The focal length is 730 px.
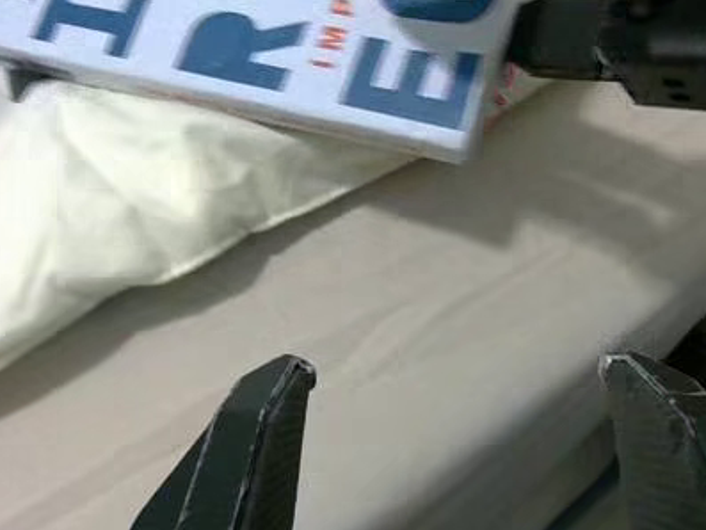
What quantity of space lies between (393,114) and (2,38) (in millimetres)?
133

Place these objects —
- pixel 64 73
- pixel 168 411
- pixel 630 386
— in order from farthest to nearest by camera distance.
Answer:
pixel 64 73
pixel 168 411
pixel 630 386

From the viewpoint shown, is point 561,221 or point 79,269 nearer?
point 79,269

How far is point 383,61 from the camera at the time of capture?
0.24 m

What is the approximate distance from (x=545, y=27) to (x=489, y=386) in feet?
0.39

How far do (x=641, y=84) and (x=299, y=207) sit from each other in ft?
0.39

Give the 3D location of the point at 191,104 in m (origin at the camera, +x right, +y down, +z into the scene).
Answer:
(-0.055, -0.055, 0.258)

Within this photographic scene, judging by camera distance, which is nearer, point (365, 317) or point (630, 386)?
point (630, 386)

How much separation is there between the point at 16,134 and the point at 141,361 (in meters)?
0.08

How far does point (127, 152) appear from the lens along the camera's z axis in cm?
24.2

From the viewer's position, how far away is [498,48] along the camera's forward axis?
23.3 centimetres

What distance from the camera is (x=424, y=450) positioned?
231 millimetres

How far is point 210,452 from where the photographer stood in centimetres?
8.2

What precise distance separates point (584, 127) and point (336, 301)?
5.29 inches

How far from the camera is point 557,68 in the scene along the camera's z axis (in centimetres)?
22.8

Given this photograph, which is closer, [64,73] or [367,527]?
[367,527]

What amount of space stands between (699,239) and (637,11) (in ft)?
0.46

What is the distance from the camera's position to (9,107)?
0.800 ft

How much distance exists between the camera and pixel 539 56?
23.1 cm

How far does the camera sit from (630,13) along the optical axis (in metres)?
0.18

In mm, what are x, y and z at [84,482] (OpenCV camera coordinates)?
(-77, 63, 211)

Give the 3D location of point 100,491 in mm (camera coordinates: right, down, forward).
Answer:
(-72, 65, 210)

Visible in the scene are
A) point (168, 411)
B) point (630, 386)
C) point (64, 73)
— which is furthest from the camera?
point (64, 73)
